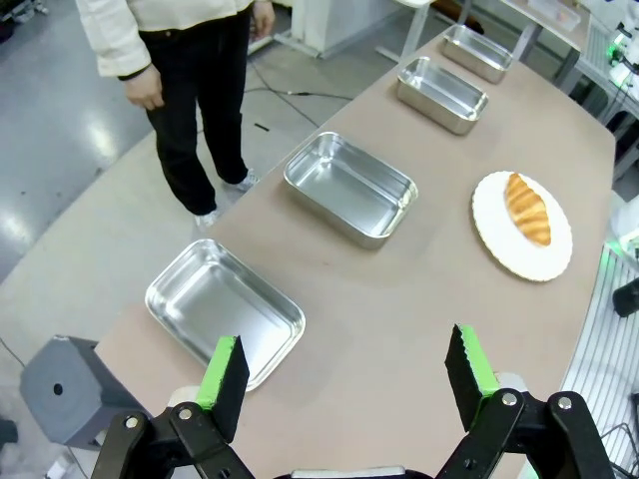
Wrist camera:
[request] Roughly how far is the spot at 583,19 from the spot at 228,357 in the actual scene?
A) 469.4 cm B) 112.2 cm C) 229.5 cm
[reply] C)
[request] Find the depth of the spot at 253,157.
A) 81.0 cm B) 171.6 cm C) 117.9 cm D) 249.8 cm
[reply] B)
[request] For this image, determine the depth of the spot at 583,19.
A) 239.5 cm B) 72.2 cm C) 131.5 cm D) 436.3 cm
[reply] C)
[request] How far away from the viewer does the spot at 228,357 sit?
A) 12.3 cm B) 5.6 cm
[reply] A)
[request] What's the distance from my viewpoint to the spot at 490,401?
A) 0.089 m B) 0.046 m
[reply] A)
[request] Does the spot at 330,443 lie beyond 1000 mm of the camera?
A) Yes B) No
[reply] B)
